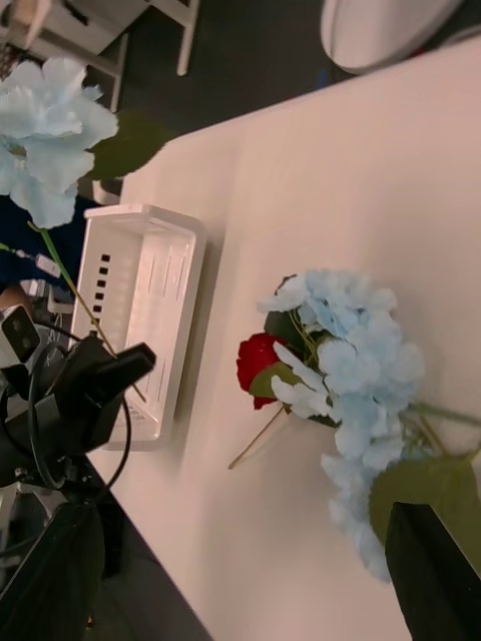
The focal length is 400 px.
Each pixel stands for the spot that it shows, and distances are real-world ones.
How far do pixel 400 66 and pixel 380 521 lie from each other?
1.365 feet

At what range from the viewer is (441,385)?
330mm

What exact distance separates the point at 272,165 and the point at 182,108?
2094 mm

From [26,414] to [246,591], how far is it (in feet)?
1.186

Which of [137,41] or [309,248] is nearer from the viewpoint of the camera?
[309,248]

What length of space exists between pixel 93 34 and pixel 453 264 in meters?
3.874

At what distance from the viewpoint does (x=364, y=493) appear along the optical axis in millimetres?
295

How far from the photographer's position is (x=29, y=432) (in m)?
0.312

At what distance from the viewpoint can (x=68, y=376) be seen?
1.089 ft

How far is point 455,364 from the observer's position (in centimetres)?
32.3

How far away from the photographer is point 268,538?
467mm

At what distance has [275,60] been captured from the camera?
5.562ft

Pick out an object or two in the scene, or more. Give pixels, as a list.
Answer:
- bloom (45, 135)

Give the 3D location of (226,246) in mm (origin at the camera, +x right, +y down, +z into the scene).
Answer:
(-13, -112, 588)

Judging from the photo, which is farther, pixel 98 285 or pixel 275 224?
pixel 98 285

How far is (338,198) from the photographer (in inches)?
17.11

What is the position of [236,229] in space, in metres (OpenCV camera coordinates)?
(0.002, -0.134, 0.572)

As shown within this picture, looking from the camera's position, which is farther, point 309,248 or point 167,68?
point 167,68
